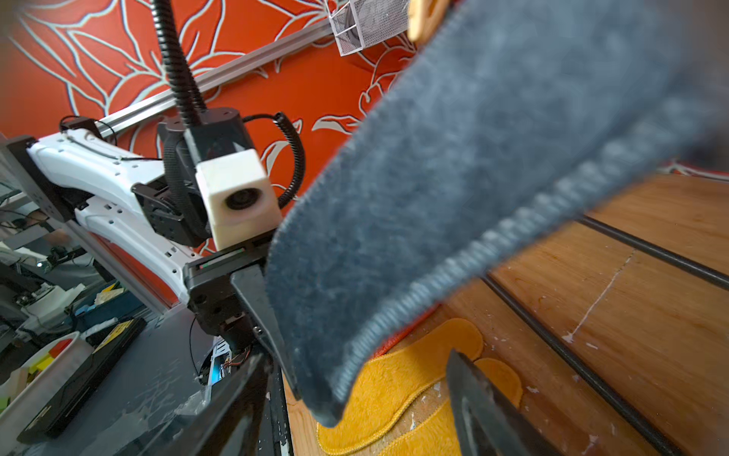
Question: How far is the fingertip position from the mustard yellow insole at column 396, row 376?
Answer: 11.0 inches.

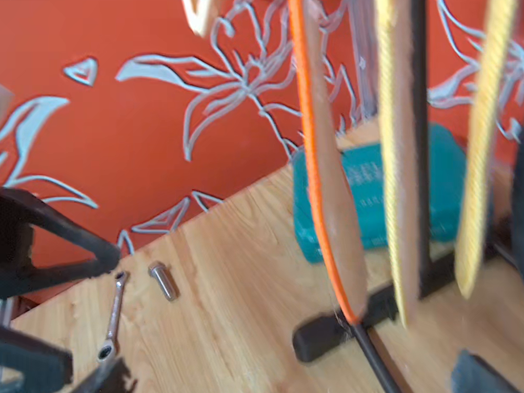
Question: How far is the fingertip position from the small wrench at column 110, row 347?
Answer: 16.9 inches.

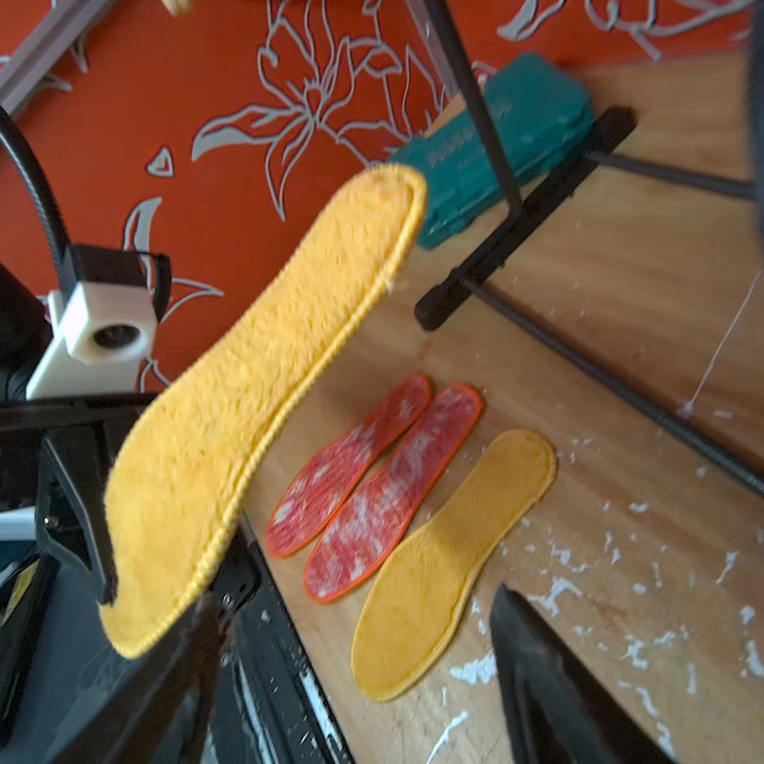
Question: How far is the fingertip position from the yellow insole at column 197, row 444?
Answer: 4.1 inches.

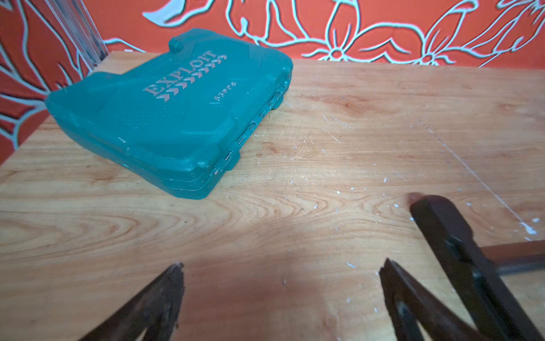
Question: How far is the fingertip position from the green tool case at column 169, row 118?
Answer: 6.4 inches.

